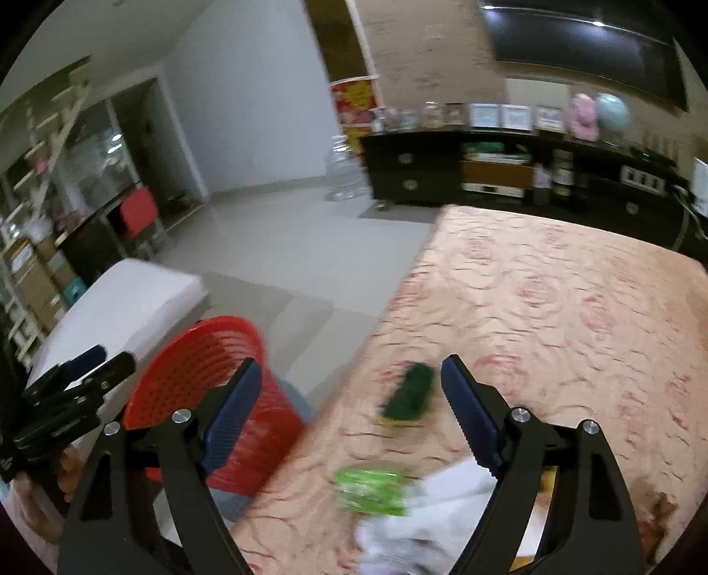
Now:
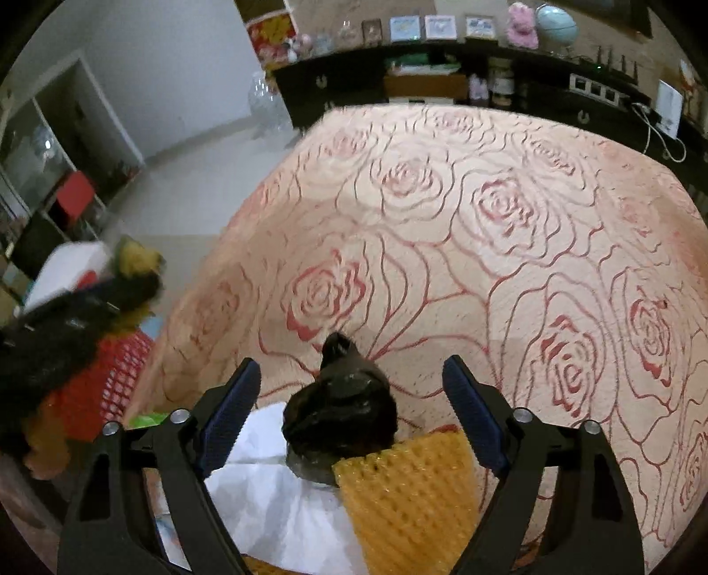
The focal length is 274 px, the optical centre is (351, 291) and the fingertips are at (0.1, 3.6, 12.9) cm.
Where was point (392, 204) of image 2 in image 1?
[530, 312]
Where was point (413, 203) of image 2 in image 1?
[544, 313]
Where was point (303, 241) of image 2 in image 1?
[473, 336]
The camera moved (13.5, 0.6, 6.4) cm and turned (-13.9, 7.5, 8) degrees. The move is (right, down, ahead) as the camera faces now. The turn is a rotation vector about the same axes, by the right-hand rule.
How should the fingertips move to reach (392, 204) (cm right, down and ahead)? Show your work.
Match in image 1: (530, 312)
Lens distortion: too large to triangulate
Estimated depth ≈ 22.4 cm
Right of the camera ≈ 3.5 cm
Down from the camera ≈ -7.4 cm
From the fingertips = (right, down, depth) - fingertips = (3.5, -7.4, 22.4) - (0.1, 3.6, 12.9) = (3.4, -11.0, 9.5) cm
Is that point where the fingertips would close? no
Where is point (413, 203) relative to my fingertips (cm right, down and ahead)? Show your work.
Match in image 1: (544, 313)
Lens distortion: too large to triangulate
Estimated depth ≈ 22.0 cm
Right of the camera ≈ 5.3 cm
Down from the camera ≈ -7.4 cm
From the fingertips = (right, down, depth) - fingertips = (5.3, -7.4, 22.0) - (0.1, 3.6, 12.9) = (5.2, -11.0, 9.1) cm
Is that point where the fingertips would close? no
